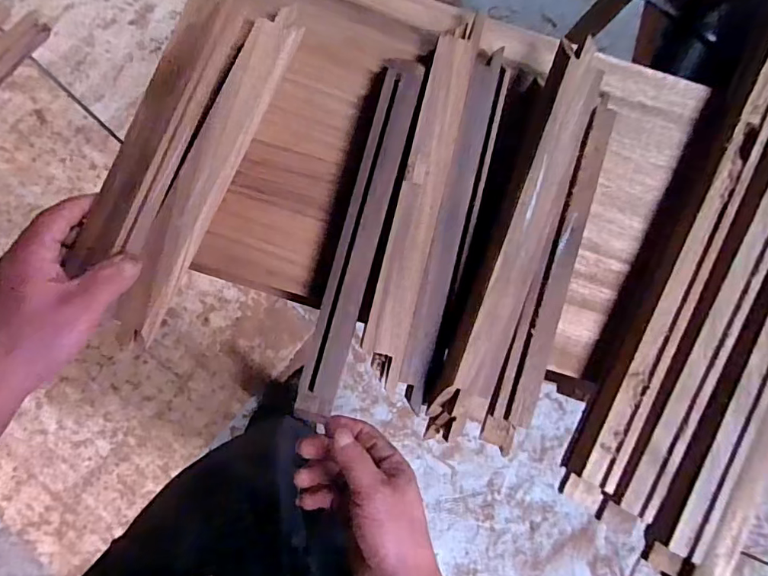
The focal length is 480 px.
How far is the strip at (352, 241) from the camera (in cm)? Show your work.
Edges: (407, 62), (309, 421)
Real span ≈ 31.2 cm
Span in the image = √((407 - 309)² + (421 - 62)²) = 372 px
Depth = focal length × real span / span in the image = 480 × 31.2 / 372 = 40.3 cm
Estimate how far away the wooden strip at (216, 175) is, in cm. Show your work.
Edges: (290, 7), (124, 338)
Real span ≈ 31.2 cm
Span in the image = √((290 - 124)² + (338 - 7)²) = 370 px
Depth = focal length × real span / span in the image = 480 × 31.2 / 370 = 40.5 cm
